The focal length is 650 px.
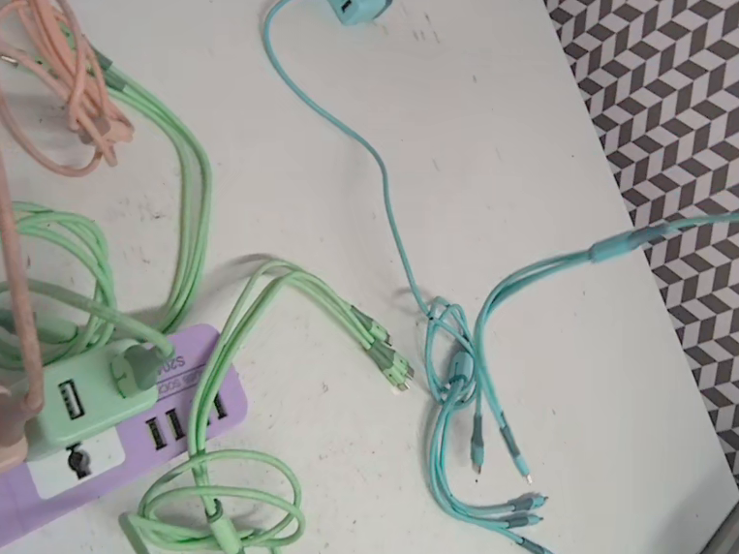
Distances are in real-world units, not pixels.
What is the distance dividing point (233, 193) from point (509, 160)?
12.40 inches

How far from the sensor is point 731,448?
2.567 ft

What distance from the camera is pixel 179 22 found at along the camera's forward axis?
414mm

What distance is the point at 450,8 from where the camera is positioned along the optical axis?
2.104 feet

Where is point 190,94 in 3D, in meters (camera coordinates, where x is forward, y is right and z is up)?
(0.401, -0.107, 0.104)

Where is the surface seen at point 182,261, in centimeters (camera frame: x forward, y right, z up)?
(35.6, -9.8, 0.7)

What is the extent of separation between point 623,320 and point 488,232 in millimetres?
203

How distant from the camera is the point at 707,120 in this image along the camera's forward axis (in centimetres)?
74.2

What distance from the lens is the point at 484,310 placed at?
1.624 ft

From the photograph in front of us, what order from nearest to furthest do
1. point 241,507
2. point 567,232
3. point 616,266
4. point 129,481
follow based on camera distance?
point 129,481
point 241,507
point 567,232
point 616,266

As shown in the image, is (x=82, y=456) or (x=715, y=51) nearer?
(x=82, y=456)

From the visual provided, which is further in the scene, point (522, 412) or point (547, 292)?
point (547, 292)

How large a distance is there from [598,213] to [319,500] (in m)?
0.473

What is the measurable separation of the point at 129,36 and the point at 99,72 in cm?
5.9

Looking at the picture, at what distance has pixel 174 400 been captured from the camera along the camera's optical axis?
300 millimetres

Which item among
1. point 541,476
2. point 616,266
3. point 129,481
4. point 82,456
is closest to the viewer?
point 82,456

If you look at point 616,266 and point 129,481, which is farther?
point 616,266

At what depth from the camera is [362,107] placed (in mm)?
501

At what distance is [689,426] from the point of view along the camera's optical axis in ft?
2.213

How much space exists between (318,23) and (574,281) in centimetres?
32.7

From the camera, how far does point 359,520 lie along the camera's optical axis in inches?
14.88

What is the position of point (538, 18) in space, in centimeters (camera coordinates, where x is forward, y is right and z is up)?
(76.7, 21.1, 29.3)

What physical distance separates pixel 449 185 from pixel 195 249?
0.251m
